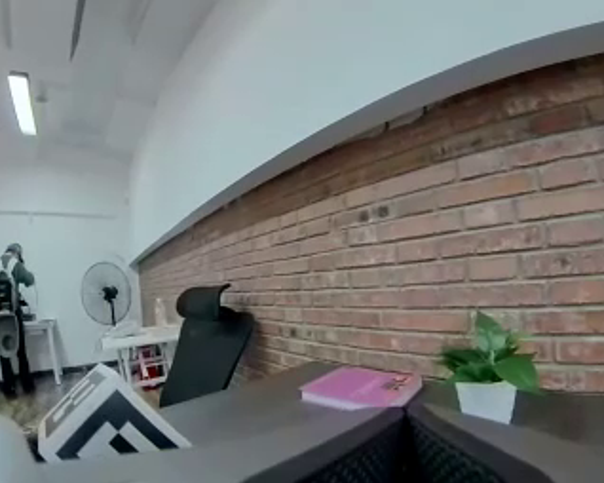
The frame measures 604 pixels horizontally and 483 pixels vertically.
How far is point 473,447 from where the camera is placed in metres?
0.060

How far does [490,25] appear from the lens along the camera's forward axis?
1.268 feet

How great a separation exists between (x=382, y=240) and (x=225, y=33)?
5.018 feet

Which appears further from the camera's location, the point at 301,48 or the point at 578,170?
the point at 301,48

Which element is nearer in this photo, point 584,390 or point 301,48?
point 584,390

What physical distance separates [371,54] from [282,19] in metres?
0.593

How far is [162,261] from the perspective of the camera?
9.266 ft

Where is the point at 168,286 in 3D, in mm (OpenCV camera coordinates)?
(-1205, 373, 2632)

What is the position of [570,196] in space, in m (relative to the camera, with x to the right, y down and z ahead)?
(0.474, -0.097, 0.369)

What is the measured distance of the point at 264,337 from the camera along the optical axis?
1.209 m

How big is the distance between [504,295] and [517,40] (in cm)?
48.8

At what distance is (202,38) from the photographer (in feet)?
6.191

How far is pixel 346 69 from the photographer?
68.5 centimetres

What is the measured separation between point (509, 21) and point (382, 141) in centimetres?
42.9

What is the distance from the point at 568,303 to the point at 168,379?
1.636 m

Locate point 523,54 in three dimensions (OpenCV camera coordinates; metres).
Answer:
(0.361, -0.357, 0.366)

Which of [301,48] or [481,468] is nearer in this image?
[481,468]

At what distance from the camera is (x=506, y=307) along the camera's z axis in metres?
0.459

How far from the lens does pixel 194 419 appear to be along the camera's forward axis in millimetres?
593

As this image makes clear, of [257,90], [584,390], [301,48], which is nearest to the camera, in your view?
[584,390]

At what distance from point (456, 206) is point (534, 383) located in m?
0.415

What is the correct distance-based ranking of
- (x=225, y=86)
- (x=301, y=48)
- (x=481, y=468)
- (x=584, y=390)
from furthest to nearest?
(x=225, y=86), (x=301, y=48), (x=584, y=390), (x=481, y=468)

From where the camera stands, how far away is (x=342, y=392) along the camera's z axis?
21.94 inches
